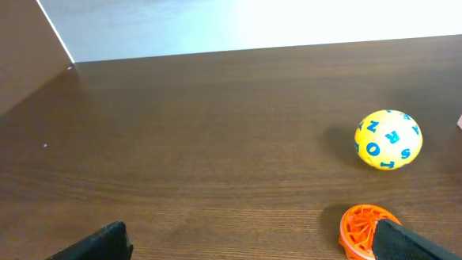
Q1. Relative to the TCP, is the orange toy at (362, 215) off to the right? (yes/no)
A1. yes

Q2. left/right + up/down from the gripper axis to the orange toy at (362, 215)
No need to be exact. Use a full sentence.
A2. The in-plane displacement from the gripper axis to the orange toy at (362, 215) amounts to 4 inches right and 3 inches down.

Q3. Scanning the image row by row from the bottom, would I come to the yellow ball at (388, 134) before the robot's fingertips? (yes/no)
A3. No.

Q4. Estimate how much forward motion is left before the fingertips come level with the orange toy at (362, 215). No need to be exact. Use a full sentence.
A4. Moving straight along its axis, the tool tip reaches the level of the orange toy at (362, 215) after 4 inches.

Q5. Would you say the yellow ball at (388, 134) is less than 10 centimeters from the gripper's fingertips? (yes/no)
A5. no

